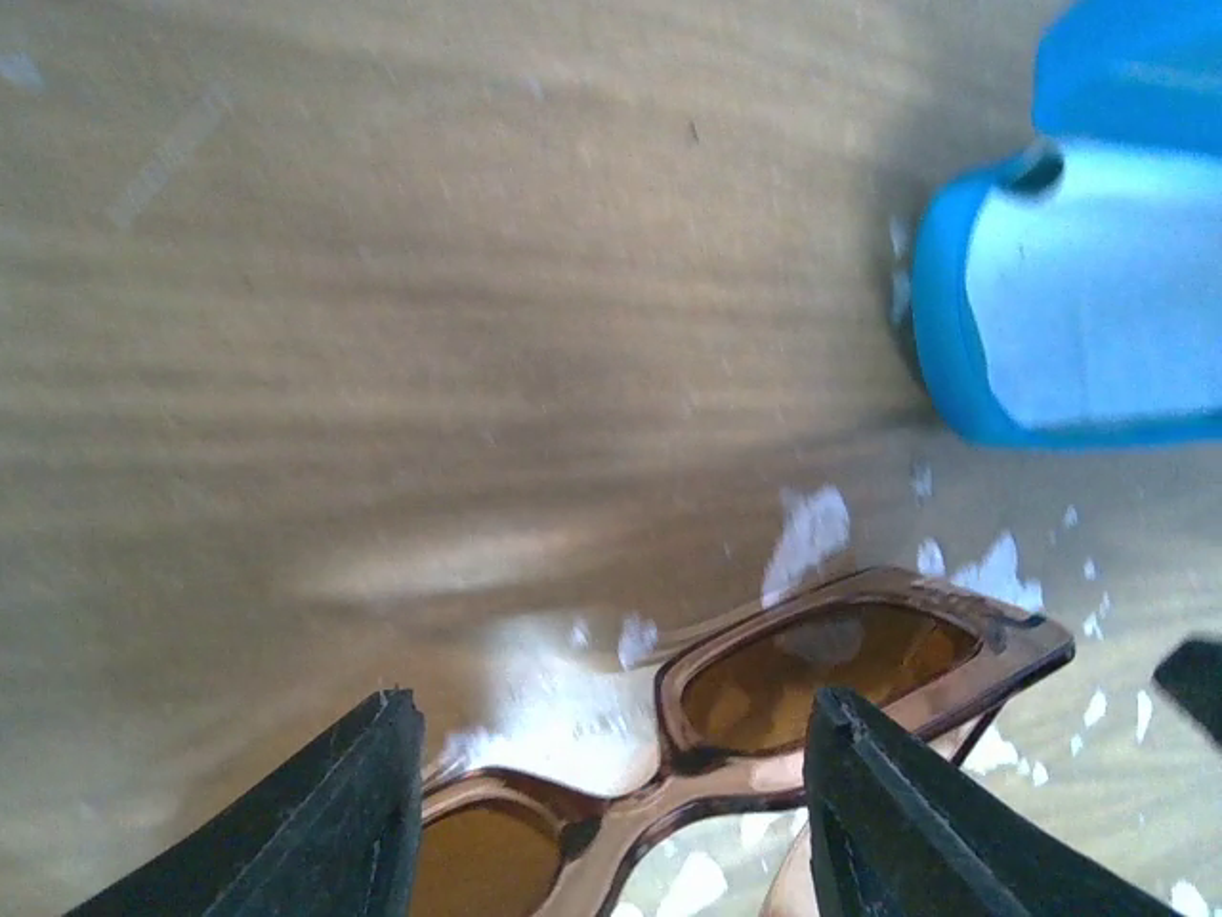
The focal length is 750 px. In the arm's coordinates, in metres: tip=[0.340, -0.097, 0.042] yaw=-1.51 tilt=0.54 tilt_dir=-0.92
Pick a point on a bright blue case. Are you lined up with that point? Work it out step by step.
Bright blue case: at (1127, 67)
Spot straight below the gripper: (526, 647)
Error right in the picture ≈ 0.074 m
Error up in the picture ≈ 0.086 m
Picture right, in the arm's axes = (cos(yaw), sin(yaw)) = (cos(-1.51), sin(-1.51)) = (0.061, -0.998)
Picture up, in the arm's axes = (-sin(yaw), cos(yaw)) = (0.998, 0.061)
Move = error right * picture right + error up * picture up = 0.074 * (0.061, -0.998) + 0.086 * (0.998, 0.061) = (0.090, -0.069) m
Goal = tip + move = (0.340, -0.097) + (0.090, -0.069) = (0.430, -0.166) m
Distance to move = sqrt(0.090^2 + (-0.069)^2) = 0.113 m
Lined up (within 0.02 m)? 0.113 >= 0.02, so no
